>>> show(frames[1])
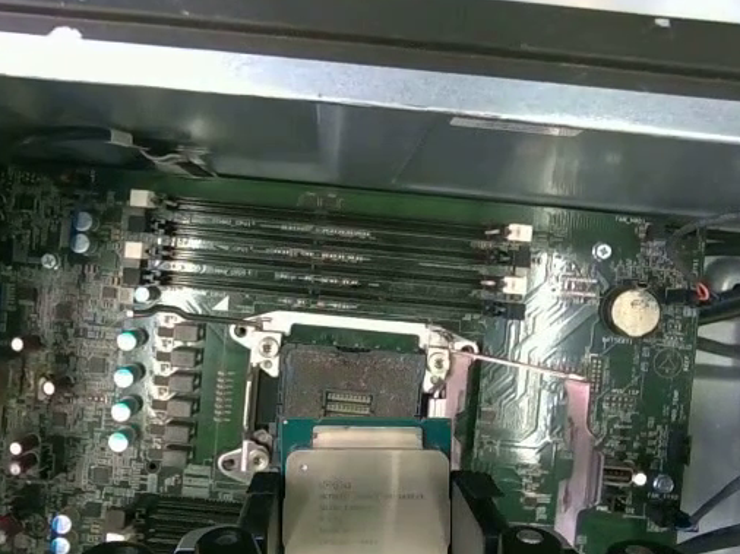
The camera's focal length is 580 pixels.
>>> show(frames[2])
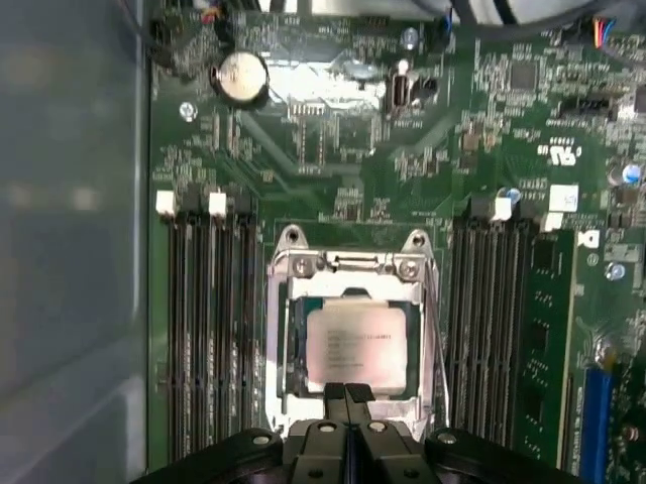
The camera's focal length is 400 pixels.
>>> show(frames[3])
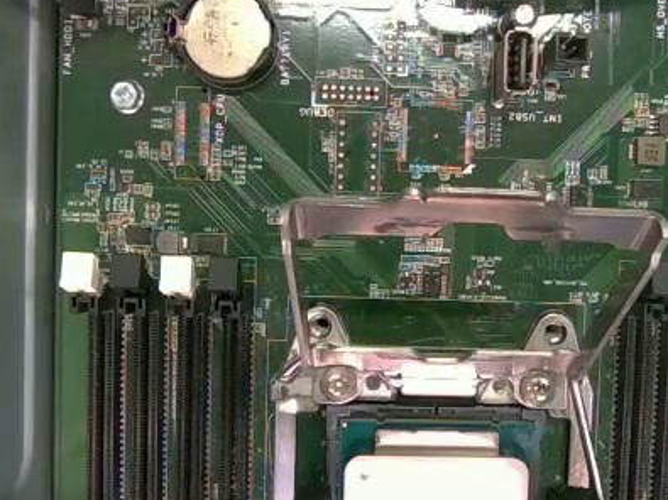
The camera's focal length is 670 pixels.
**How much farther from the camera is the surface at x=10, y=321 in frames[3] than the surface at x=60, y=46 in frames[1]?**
64mm

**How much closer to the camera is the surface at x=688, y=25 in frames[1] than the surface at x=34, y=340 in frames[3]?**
66mm

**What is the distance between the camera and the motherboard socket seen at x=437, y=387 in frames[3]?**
155mm

